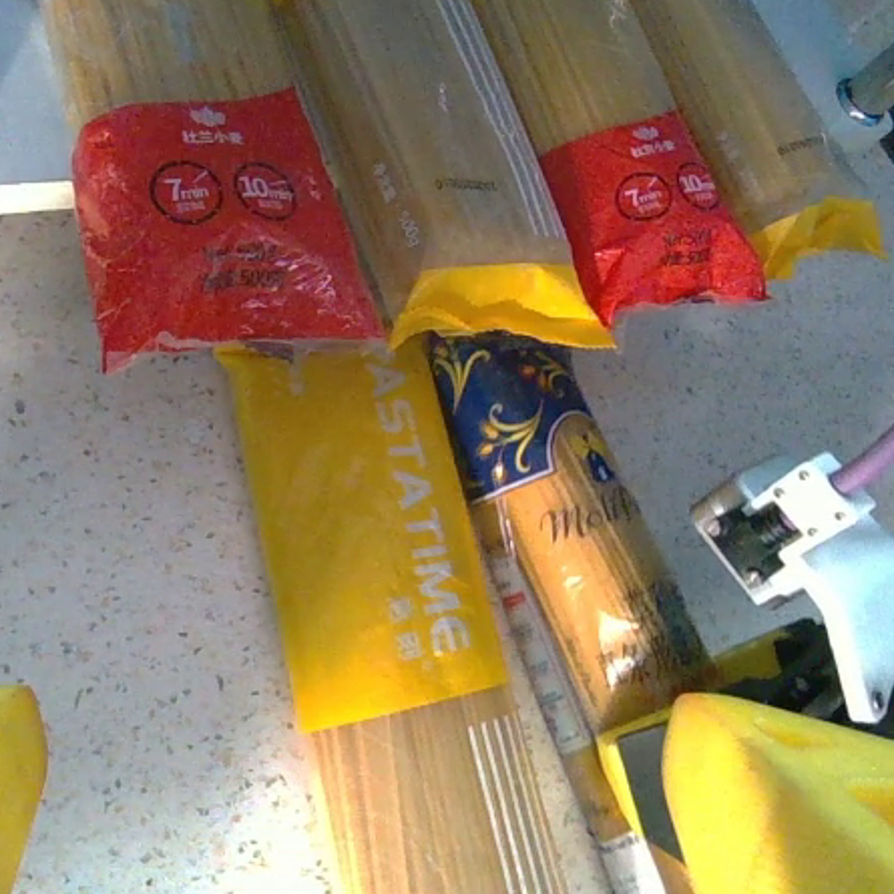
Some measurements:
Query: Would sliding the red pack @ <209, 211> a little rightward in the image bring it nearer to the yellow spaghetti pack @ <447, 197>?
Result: yes
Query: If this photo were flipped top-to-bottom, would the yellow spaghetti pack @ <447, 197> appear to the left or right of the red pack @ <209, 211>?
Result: right
